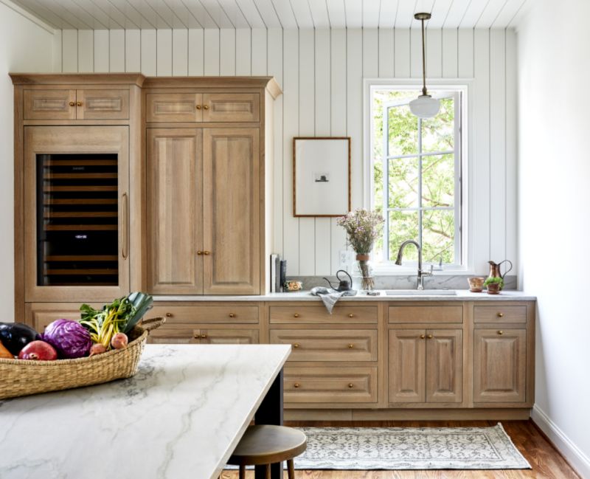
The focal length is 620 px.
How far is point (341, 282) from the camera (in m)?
4.09
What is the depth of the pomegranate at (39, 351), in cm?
159.2
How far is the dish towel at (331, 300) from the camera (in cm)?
394.3
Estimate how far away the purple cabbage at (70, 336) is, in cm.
164.7
